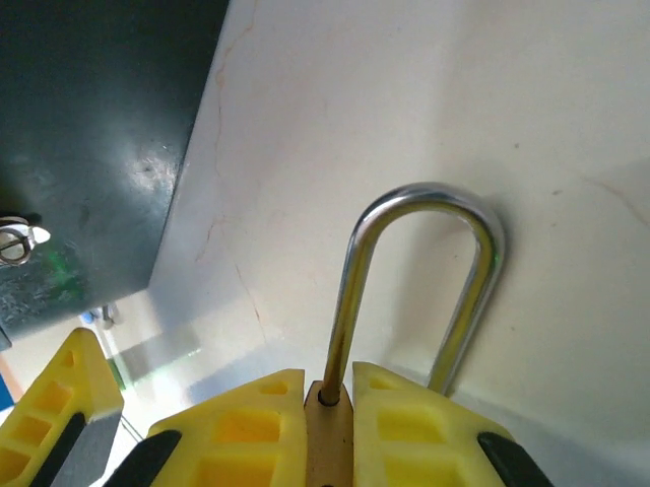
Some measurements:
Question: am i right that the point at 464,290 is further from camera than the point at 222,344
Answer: No

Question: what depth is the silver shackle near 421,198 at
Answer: About 5.8cm

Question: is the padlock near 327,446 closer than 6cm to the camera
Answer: No

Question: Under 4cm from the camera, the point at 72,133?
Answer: No

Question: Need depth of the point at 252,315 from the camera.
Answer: About 14.2cm

